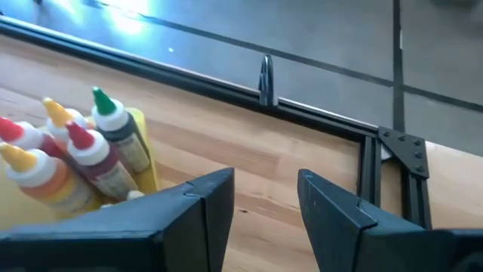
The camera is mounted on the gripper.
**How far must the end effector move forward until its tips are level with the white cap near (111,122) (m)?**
Roughly 0.116 m

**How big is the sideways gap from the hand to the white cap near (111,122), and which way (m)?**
0.134 m left

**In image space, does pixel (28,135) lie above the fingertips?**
Yes

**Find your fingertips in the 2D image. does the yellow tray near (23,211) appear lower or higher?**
Lower

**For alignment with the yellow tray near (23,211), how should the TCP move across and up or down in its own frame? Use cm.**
25.3 cm left, then 11.2 cm down

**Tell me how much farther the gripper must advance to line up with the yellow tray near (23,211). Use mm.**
Roughly 121 mm

